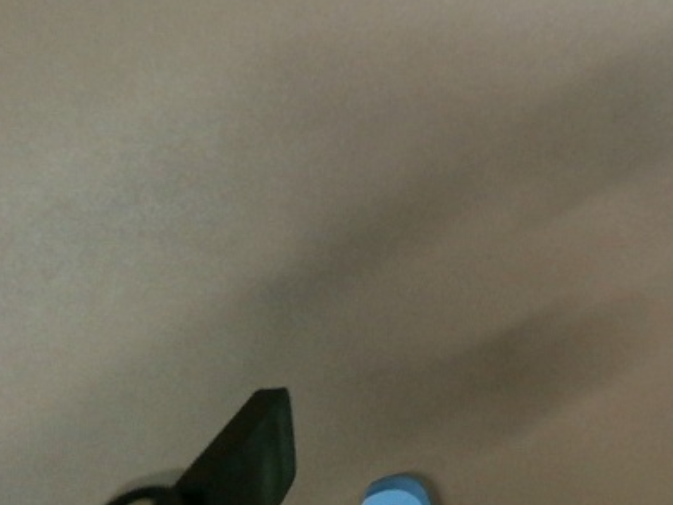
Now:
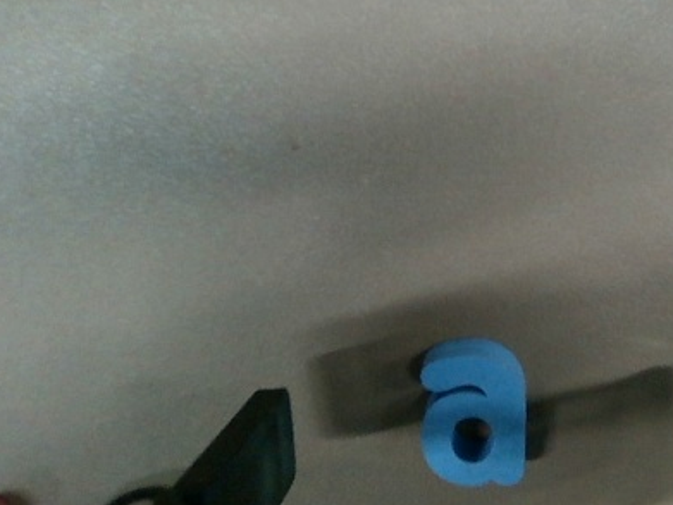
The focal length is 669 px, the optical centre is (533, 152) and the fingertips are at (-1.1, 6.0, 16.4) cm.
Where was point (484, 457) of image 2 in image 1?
out of view
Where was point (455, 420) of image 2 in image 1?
out of view
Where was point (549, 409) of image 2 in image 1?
out of view
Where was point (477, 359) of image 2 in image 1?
[398, 491]
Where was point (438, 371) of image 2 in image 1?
[373, 501]
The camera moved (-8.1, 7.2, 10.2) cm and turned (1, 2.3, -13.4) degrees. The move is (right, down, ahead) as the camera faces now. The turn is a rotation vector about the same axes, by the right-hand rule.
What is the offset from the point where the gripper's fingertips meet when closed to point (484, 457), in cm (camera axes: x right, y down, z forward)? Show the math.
Same point in image 1: out of view, so can't triangulate
Estimated depth ≈ 15.2 cm
Right of the camera = (x - centre x) · depth / focal length = (484 - 533) · 15.2 / 669 = -1.1 cm
Down from the camera = (y - centre y) · depth / focal length = (457 - 152) · 15.2 / 669 = 6.9 cm
Offset = (right, down, depth) - fingertips = (-1.1, 6.9, 15.2) - (-1.1, 6.0, 16.4) = (0.0, 0.9, -1.2) cm
Between the fingers? yes
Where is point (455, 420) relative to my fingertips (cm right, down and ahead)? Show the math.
Same point in image 1: out of view, so can't triangulate
Estimated depth ≈ 15.0 cm
Right of the camera = (x - centre x) · depth / focal length = (455 - 533) · 15.0 / 669 = -1.7 cm
Down from the camera = (y - centre y) · depth / focal length = (420 - 152) · 15.0 / 669 = 6.0 cm
Offset = (right, down, depth) - fingertips = (-1.7, 6.0, 15.0) - (-1.1, 6.0, 16.4) = (-0.6, 0.0, -1.4) cm
Between the fingers? yes
